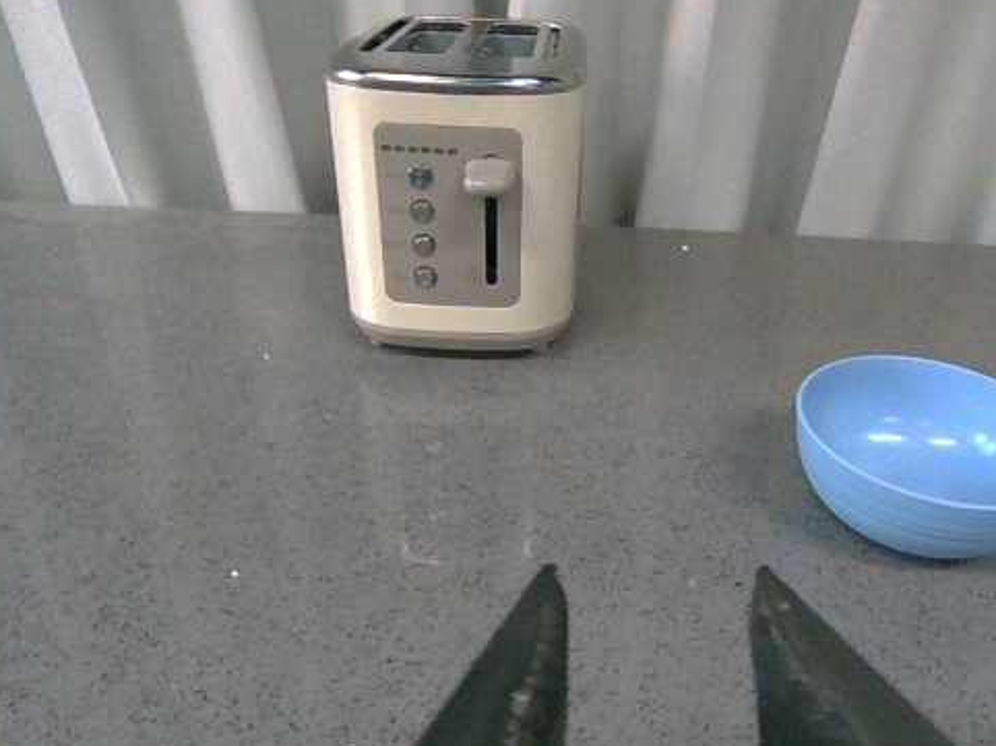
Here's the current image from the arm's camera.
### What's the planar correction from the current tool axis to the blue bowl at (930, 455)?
18.8 centimeters to the right, 17.0 centimeters down

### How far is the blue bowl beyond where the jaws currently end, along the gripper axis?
30.0 centimeters

